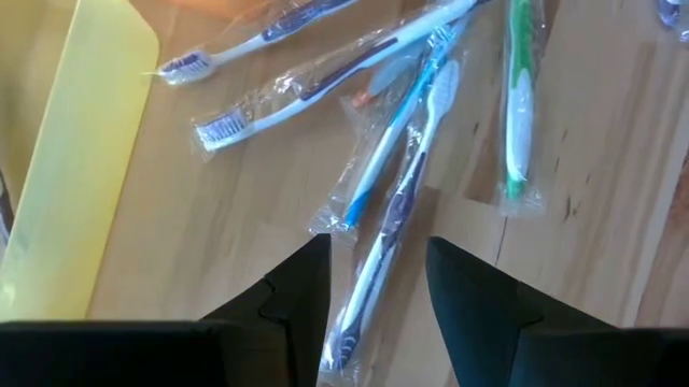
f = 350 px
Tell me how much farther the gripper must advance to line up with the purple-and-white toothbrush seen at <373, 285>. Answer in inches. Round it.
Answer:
3 in.
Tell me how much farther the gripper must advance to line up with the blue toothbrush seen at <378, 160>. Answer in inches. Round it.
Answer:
4 in.
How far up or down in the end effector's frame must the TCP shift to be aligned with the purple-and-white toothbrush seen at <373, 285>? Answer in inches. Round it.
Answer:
Down by 2 in.
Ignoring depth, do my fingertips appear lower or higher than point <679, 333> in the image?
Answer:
Higher.
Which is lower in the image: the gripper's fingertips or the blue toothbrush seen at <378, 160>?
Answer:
The gripper's fingertips.
